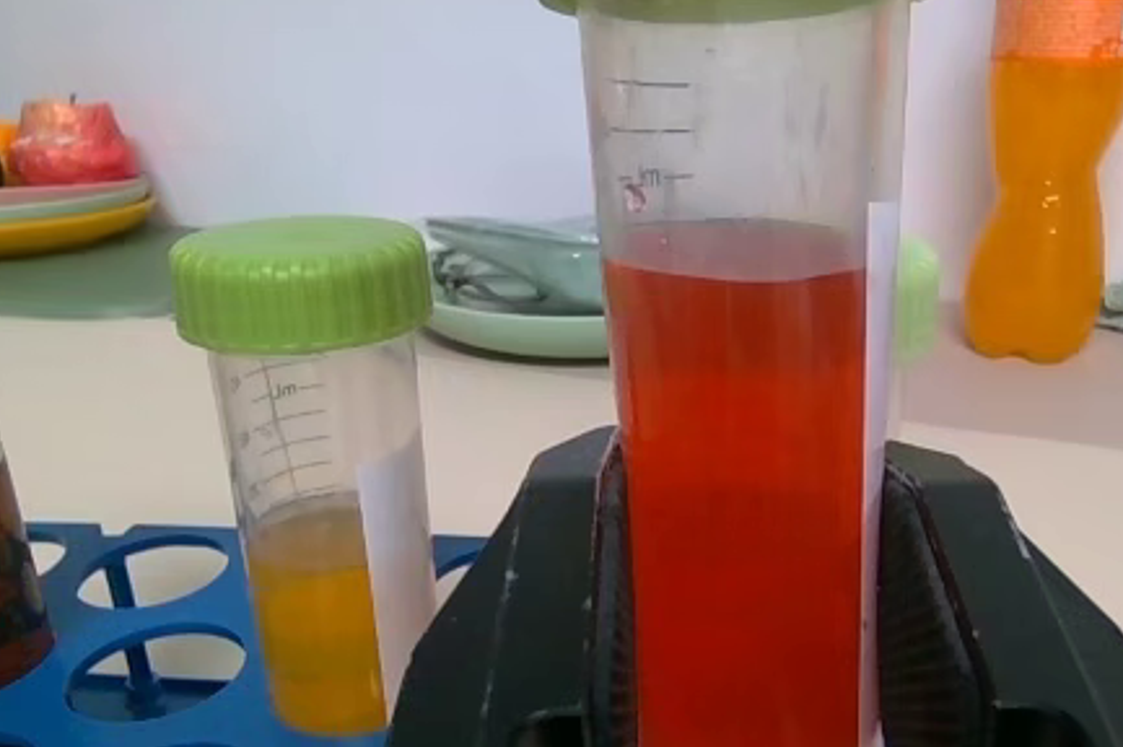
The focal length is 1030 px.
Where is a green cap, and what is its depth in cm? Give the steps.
Location: (328, 281)
Opposite edges: (177, 297), (430, 272)
Size in the image = sqrt((430 - 177)**2 + (297 - 272)**2) = 254 px
Physical size ~ 3.2 cm
Depth = focal length * physical size / size in the image = 1030 * 3.2 / 254 = 13.0 cm
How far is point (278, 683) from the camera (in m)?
0.154
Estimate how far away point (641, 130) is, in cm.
8.1
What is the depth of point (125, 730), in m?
0.152
